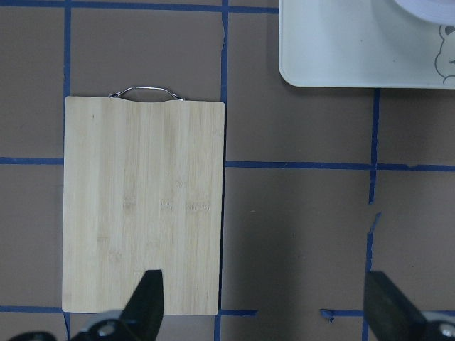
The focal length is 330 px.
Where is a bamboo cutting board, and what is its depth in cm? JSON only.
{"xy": [144, 161], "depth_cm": 50.6}
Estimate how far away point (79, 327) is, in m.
0.53
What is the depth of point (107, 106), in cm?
50.5
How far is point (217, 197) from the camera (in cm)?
51.1
